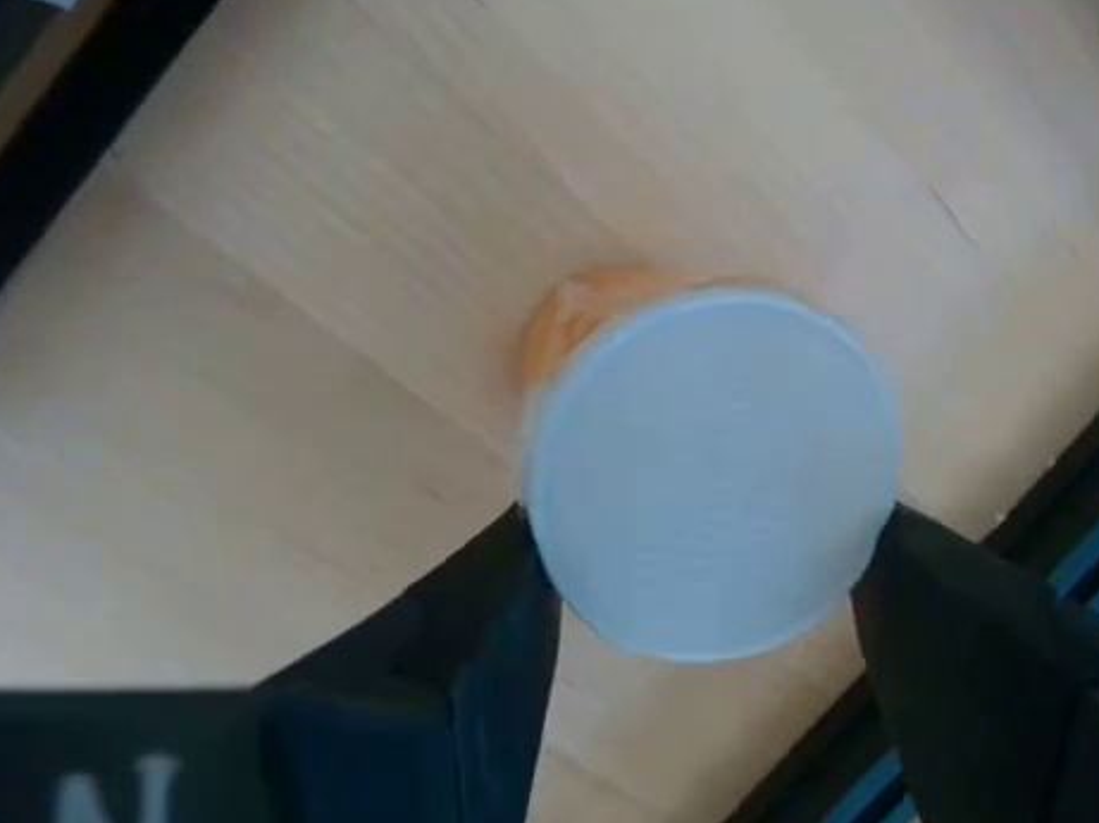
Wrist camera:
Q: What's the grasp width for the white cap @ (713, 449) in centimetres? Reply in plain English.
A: I'd put it at 4.2cm.
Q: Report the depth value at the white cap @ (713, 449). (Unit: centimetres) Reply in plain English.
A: Approximately 8.4cm.
